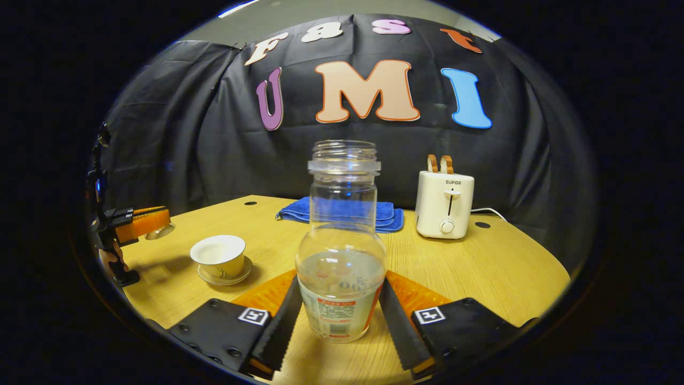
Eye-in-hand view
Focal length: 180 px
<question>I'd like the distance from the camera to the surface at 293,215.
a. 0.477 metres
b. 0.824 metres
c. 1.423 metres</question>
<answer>a</answer>
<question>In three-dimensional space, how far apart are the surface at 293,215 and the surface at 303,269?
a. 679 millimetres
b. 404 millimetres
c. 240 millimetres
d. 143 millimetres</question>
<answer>b</answer>
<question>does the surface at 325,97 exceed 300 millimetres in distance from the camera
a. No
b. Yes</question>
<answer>b</answer>
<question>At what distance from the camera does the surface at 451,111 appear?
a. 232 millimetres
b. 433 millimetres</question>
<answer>b</answer>
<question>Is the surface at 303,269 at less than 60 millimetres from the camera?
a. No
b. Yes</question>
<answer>a</answer>
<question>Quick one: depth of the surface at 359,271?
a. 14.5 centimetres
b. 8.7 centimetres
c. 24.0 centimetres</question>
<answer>b</answer>
